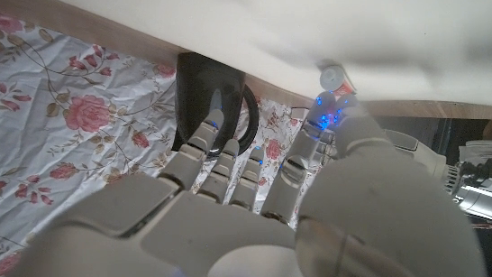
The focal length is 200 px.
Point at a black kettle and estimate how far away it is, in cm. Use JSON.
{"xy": [212, 87], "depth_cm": 42.0}
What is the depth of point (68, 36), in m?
0.435
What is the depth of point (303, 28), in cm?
23.5
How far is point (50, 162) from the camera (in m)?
0.447
